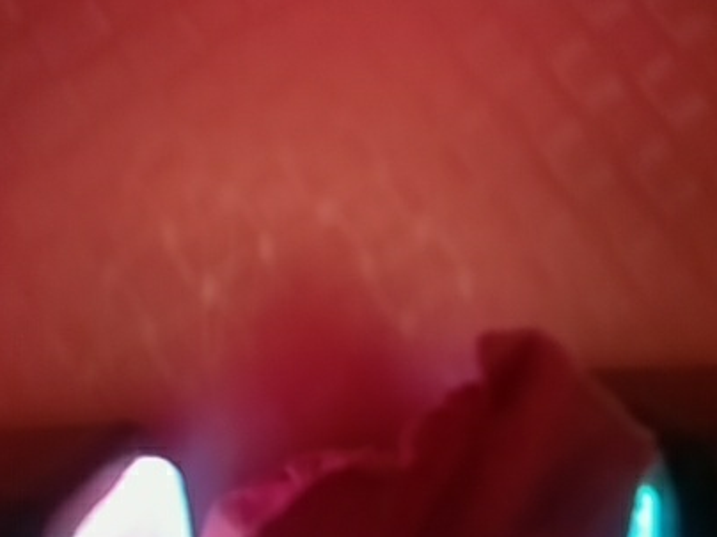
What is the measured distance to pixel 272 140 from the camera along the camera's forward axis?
0.076 meters

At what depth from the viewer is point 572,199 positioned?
79 mm

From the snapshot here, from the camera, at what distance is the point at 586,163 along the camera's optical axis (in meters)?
0.079

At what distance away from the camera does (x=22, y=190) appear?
2.87 inches

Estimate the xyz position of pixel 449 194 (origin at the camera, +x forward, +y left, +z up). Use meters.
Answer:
(0.078, -0.012, 0.010)

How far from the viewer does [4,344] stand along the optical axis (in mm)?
73

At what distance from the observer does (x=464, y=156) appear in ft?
0.256

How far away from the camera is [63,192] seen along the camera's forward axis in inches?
2.90

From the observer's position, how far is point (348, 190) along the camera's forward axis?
7.7 cm

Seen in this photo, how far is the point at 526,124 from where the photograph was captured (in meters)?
0.079

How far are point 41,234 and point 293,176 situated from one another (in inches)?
1.31

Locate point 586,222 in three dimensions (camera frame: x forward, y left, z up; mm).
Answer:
(79, -31, 6)

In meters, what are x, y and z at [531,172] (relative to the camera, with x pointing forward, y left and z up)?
(0.079, -0.023, 0.013)
